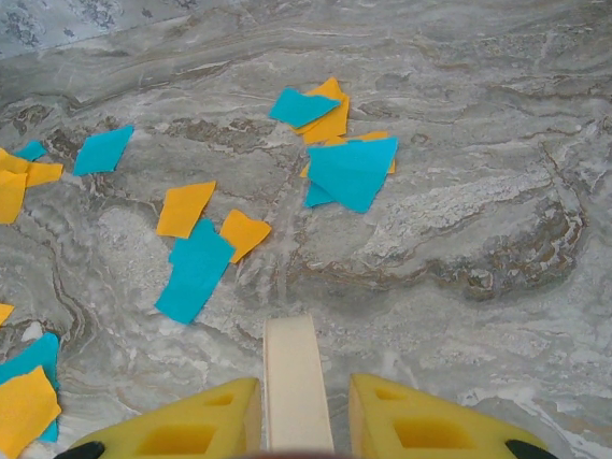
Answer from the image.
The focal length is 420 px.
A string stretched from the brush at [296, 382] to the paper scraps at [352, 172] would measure 24 centimetres.
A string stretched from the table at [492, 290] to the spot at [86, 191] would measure 39 centimetres.
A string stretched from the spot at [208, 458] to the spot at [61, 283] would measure 38 centimetres.
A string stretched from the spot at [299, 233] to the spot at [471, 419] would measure 28 centimetres.
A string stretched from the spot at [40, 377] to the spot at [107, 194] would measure 18 centimetres.
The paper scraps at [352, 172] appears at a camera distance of 36 centimetres.
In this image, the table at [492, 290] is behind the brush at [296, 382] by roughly 14 centimetres.
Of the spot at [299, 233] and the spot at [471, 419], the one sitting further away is the spot at [299, 233].
